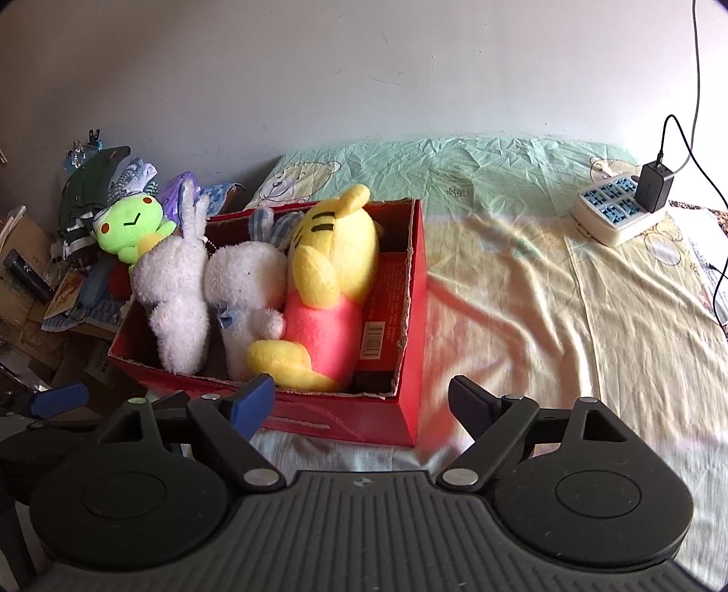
camera range to the green frog plush = 18.9 inches
point (407, 68)–point (164, 107) distance = 22.6 inches
Distance (the tall white rabbit plush at (175, 292), point (536, 150)) = 23.7 inches
the smaller white rabbit z distance from camera = 9.8 inches
nearer the camera, the red cardboard box at (410, 319) or point (581, 388) = the red cardboard box at (410, 319)
